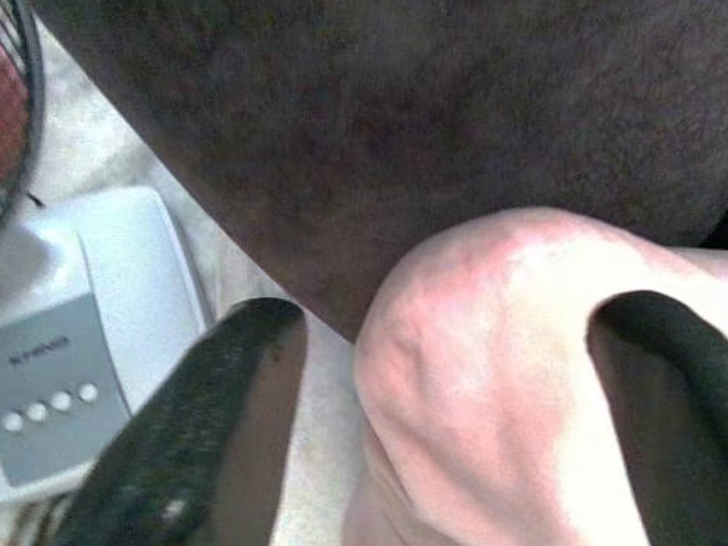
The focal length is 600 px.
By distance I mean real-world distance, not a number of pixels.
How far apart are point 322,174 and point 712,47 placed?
0.109 meters

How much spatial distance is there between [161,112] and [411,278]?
78 mm

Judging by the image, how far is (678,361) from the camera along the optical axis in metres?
0.072

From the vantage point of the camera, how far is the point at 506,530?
0.481ft

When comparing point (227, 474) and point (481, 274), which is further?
point (481, 274)

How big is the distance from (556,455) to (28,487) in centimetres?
41.8

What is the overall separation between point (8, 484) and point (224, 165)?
376 mm

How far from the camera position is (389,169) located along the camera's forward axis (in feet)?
0.574

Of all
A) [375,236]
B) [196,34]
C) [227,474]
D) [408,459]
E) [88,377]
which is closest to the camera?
[227,474]

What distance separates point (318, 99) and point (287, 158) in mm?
26

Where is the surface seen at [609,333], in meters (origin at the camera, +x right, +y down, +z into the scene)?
(0.040, 0.010, 0.093)

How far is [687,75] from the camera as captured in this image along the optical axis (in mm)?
152

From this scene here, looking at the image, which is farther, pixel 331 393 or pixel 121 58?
pixel 331 393

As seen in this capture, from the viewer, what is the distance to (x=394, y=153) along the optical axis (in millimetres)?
168

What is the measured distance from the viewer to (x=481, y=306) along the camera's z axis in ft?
0.502

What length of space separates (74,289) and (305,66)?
41.2cm

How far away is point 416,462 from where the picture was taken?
6.16 inches

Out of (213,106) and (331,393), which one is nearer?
(213,106)

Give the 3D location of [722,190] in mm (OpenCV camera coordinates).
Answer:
(132, -30, 207)

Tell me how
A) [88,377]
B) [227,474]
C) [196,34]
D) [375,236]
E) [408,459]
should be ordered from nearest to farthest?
[227,474] < [196,34] < [408,459] < [375,236] < [88,377]

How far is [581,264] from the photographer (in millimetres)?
158

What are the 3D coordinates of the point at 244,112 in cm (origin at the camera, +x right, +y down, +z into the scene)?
(-3.0, -4.1, 15.3)

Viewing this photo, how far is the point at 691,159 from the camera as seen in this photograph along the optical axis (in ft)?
0.603
